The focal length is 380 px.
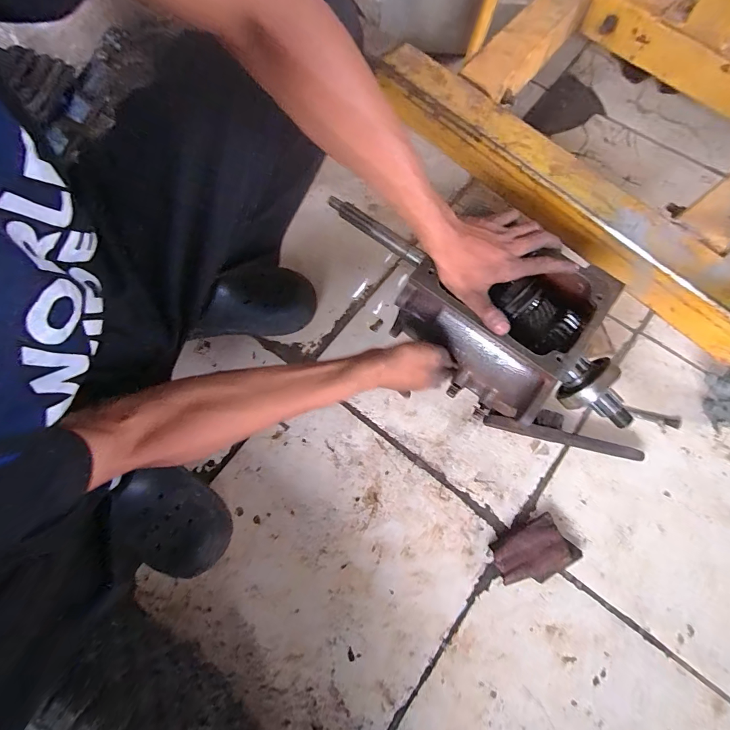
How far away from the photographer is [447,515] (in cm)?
55.8

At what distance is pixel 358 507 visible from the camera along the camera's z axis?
563 millimetres

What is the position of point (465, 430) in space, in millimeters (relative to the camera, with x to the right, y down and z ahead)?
(160, 104, 597)

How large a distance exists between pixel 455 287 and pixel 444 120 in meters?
0.340

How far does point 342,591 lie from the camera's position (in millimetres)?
532

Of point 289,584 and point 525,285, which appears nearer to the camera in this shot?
point 525,285

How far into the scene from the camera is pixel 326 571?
0.541m

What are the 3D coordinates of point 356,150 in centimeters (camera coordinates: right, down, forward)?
(-0.7, -18.3, 32.0)

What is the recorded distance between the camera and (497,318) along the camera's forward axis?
40.2 cm

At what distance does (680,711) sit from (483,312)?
581 mm

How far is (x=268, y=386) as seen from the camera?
0.383 meters

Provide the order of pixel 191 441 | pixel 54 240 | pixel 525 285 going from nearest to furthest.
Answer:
pixel 54 240, pixel 191 441, pixel 525 285

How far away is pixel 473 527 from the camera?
553 mm

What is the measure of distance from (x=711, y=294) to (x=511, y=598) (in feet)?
1.575

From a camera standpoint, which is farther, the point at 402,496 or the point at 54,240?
the point at 402,496

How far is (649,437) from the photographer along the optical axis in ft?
1.924

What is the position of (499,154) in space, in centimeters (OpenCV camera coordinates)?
(19.8, -31.0, 55.5)

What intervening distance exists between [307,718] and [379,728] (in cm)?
9.3

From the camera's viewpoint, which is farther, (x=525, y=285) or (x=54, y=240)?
(x=525, y=285)

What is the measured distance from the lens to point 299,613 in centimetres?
52.4

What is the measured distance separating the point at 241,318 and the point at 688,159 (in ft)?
2.993

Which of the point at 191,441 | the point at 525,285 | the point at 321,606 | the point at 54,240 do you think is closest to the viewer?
the point at 54,240

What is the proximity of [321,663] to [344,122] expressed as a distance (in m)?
0.628
